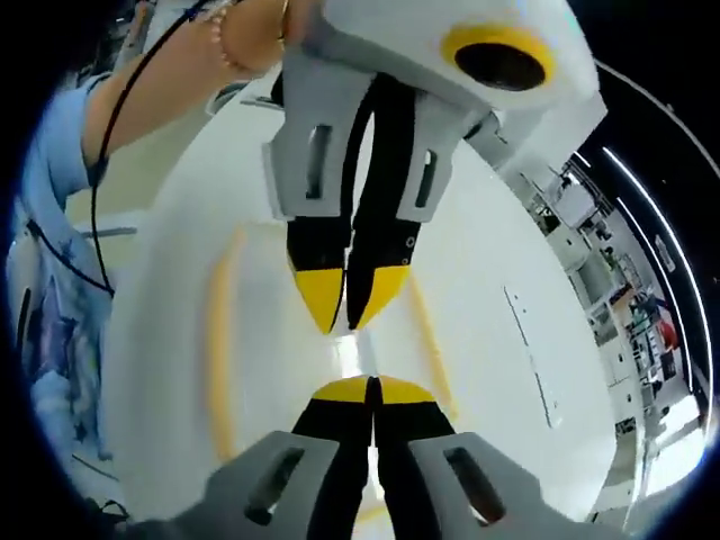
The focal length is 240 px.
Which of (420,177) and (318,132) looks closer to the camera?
(318,132)

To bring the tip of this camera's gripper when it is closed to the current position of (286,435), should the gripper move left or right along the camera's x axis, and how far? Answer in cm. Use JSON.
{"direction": "left", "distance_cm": 3.8}

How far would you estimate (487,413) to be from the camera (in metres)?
0.239

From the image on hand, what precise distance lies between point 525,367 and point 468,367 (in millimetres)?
151

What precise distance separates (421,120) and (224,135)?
0.423 meters

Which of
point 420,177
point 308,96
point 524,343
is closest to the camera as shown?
point 308,96

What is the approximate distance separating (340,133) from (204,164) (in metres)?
0.326

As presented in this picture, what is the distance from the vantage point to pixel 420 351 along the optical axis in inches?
9.95

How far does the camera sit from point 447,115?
0.278ft

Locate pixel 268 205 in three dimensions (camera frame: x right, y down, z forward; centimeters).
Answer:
(-13.3, -8.8, 27.4)

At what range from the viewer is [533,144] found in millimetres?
2084

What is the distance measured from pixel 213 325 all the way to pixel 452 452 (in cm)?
20.2

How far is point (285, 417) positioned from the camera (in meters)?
0.158

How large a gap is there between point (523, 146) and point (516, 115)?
45.8cm

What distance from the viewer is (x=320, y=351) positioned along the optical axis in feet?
0.675

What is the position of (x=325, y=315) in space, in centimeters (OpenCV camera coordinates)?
(-2.4, 2.1, 11.9)

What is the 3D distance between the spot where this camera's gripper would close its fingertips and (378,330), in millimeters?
118

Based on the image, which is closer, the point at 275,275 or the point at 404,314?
the point at 275,275

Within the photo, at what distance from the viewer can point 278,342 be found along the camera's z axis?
0.193 meters

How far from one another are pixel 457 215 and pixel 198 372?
0.523 m

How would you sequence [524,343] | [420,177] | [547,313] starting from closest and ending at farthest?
[420,177] → [524,343] → [547,313]

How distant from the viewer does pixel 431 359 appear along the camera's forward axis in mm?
253

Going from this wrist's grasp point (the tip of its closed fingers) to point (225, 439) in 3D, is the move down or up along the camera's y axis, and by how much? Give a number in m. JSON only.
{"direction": "down", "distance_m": 0.073}

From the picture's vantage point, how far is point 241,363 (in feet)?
0.546

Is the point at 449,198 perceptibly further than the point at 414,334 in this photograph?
Yes

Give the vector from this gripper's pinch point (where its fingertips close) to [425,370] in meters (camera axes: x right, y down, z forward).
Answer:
(0.047, 0.050, 0.113)

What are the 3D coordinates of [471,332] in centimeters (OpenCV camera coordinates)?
(13.9, 8.2, 30.6)
